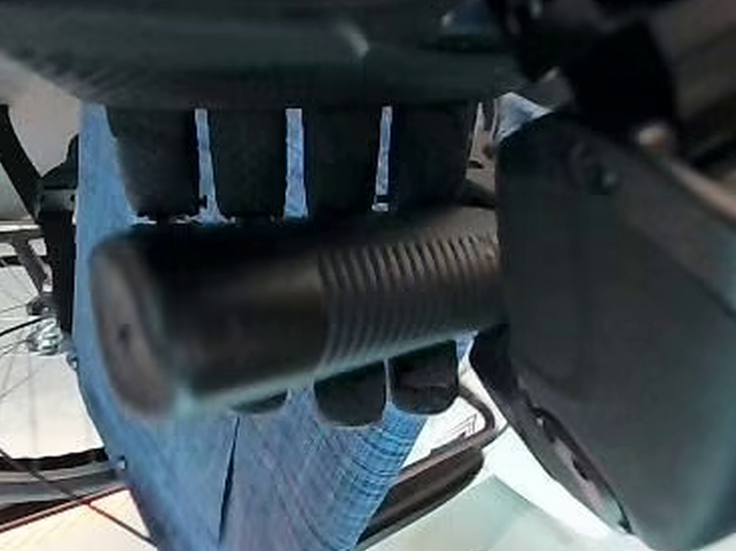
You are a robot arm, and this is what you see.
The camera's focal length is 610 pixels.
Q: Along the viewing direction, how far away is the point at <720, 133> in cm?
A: 6.1cm.
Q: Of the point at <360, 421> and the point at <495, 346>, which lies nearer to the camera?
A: The point at <495, 346>.
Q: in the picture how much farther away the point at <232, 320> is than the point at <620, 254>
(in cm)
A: 2.6cm.
